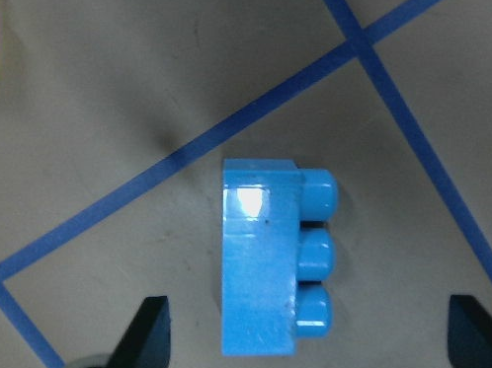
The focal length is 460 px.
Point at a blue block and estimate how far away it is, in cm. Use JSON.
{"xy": [277, 261], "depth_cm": 22.4}
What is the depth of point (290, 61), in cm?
24.1
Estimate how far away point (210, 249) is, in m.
0.254
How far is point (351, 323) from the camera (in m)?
0.266
